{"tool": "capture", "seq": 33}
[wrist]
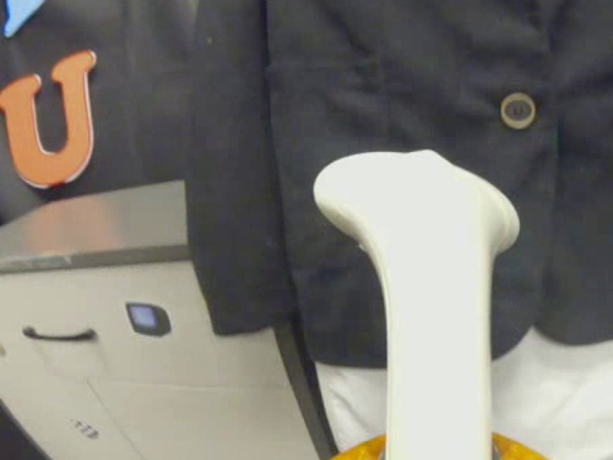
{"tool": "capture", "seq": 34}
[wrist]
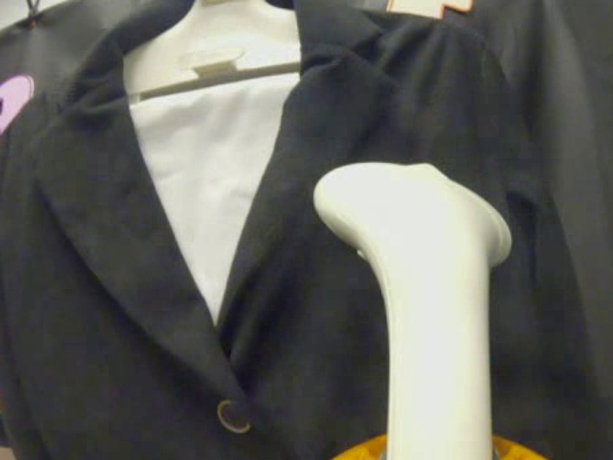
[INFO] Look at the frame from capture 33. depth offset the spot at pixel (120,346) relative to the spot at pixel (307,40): 12.9 cm
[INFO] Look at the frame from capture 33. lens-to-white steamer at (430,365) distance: 11.4 cm
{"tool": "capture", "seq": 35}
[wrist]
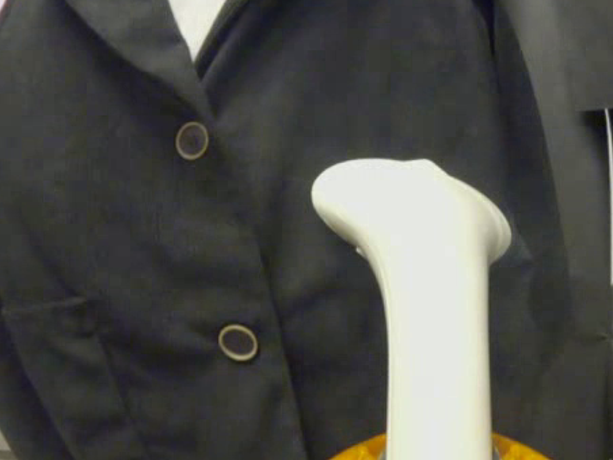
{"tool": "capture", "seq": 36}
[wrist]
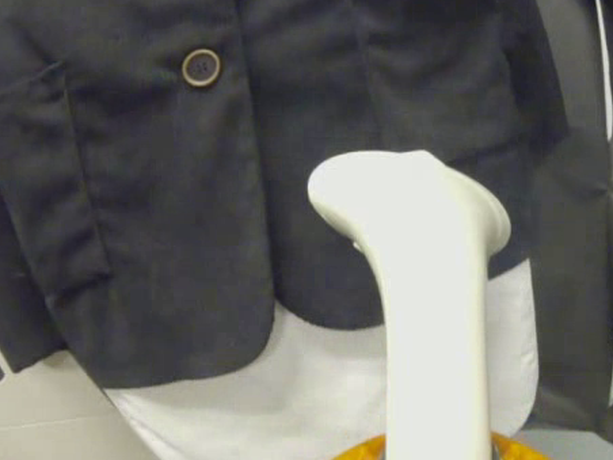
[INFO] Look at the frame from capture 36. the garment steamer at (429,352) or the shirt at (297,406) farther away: the shirt
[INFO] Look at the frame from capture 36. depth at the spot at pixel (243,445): 28.4 cm
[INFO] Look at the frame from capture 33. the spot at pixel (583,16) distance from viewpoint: 22.8 cm
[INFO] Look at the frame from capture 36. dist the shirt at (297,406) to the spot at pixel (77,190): 21.5 cm
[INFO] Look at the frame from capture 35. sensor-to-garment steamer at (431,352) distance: 11.9 cm
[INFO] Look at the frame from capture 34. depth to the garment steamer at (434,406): 10.7 cm
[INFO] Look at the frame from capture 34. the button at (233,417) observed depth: 20.8 cm
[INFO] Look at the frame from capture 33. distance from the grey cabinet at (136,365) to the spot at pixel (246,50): 34.1 cm
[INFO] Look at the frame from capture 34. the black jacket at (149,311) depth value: 21.8 cm
